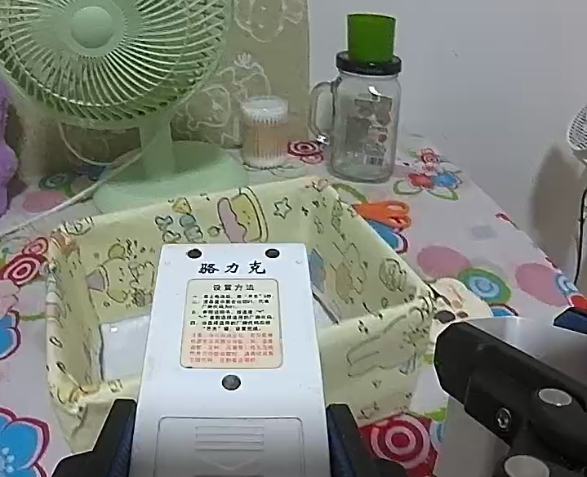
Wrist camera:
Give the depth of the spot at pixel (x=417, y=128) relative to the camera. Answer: 73.7 cm.
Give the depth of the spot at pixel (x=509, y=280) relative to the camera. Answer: 43.4 cm.
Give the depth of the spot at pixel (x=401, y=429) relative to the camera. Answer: 30.0 cm.
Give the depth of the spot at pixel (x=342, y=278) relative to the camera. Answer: 34.1 cm.
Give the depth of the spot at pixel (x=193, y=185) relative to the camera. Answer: 52.6 cm.
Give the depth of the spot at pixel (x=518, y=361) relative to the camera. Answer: 10.2 cm.
